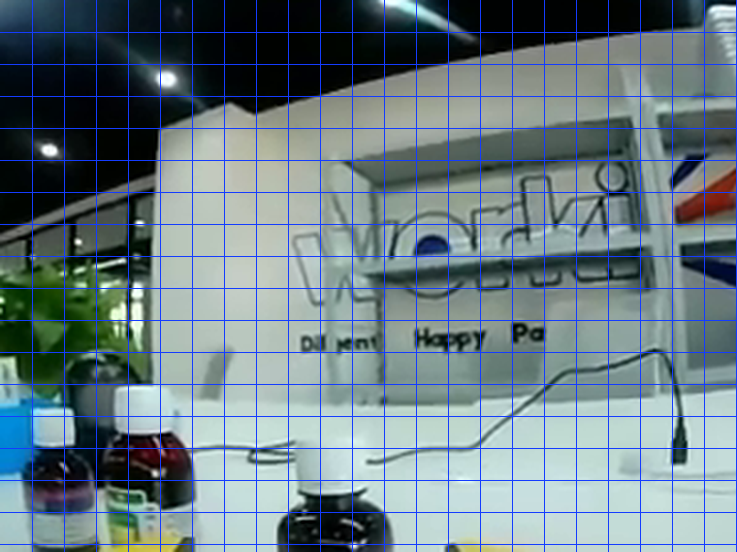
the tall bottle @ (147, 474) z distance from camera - 0.22 m
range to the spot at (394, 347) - 2.91 m
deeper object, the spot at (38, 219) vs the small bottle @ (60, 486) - the spot at (38, 219)
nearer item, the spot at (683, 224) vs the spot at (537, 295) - the spot at (683, 224)
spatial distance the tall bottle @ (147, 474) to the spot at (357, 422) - 0.70 m
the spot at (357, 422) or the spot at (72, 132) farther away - the spot at (72, 132)
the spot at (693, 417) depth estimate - 0.62 m
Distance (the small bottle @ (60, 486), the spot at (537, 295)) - 2.58 m
